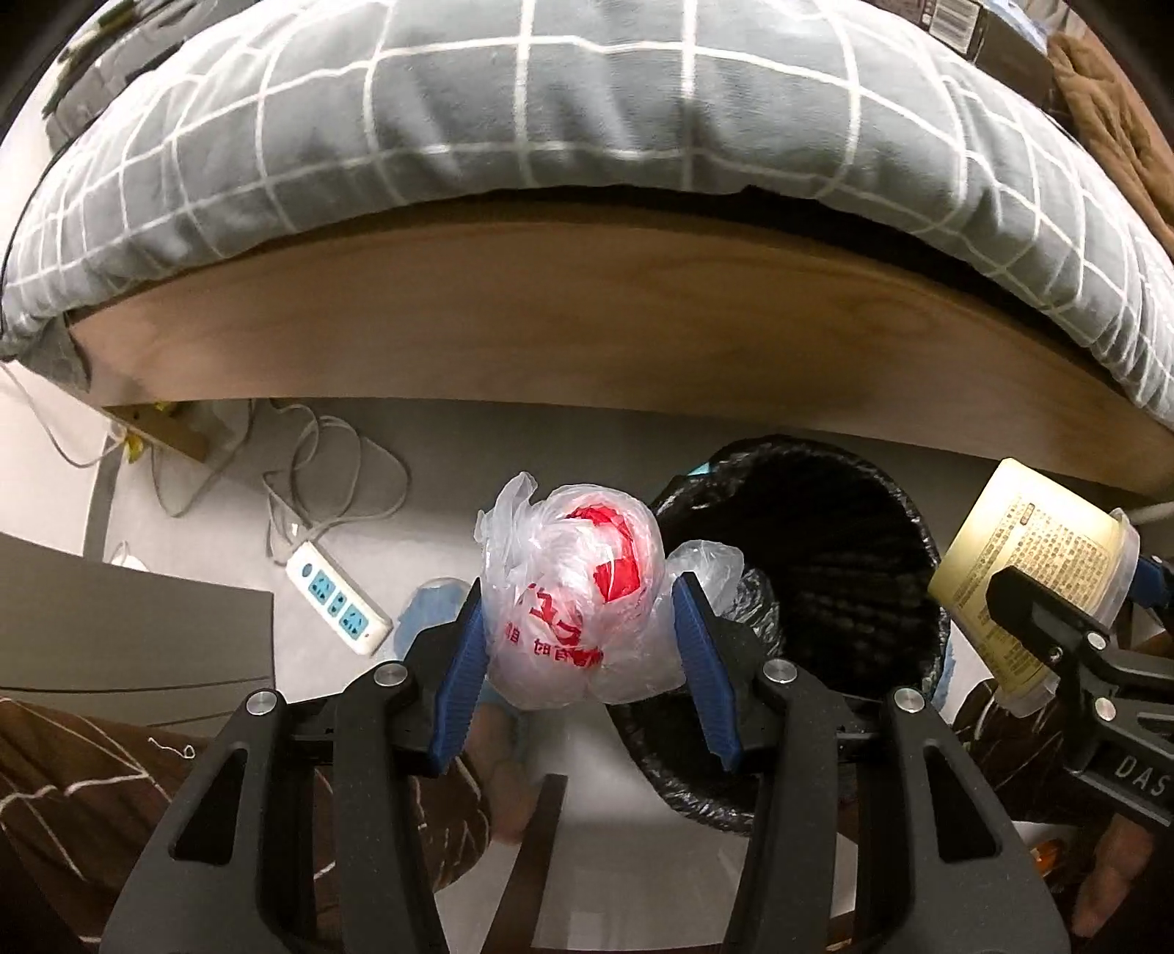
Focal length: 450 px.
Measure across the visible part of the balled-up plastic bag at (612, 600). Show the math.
True size ~ 5.6 cm
Edge pixels: (603, 486), (621, 703)
Size in the image = sqrt((621 - 603)**2 + (703 - 486)**2) = 218 px
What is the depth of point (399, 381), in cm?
29.4
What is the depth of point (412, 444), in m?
0.580
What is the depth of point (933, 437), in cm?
28.8
